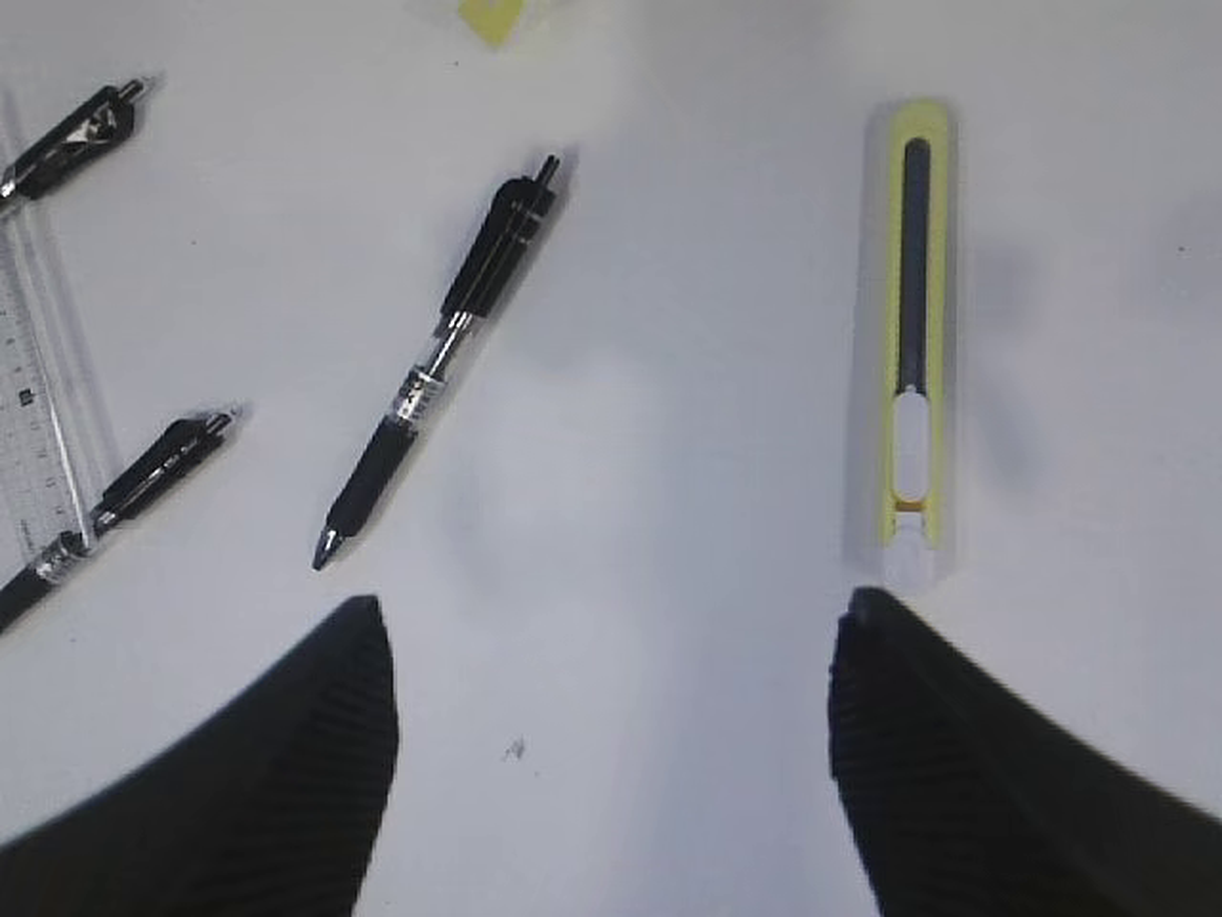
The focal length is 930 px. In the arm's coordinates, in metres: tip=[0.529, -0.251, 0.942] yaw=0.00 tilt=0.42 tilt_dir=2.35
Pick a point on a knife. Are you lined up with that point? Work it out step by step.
Knife: at (915, 344)
Spot straight below the gripper: (754, 444)
Gap right in the picture ~ 0.042 m
Gap up in the picture ~ 0.029 m
Picture right, in the arm's axes = (cos(yaw), sin(yaw)) = (cos(0.00), sin(0.00)) = (1.000, 0.000)
Picture up, in the arm's axes = (-sin(yaw), cos(yaw)) = (0.000, 1.000)
Move = gap right * picture right + gap up * picture up = 0.042 * (1.000, 0.000) + 0.029 * (0.000, 1.000) = (0.042, 0.029) m
New position = tip + move = (0.529, -0.251) + (0.042, 0.029) = (0.571, -0.222) m
Length of the move = sqrt(0.042**2 + 0.029**2) = 0.051 m
Lined up (within 0.02 m)? 0.051 >= 0.02, so no
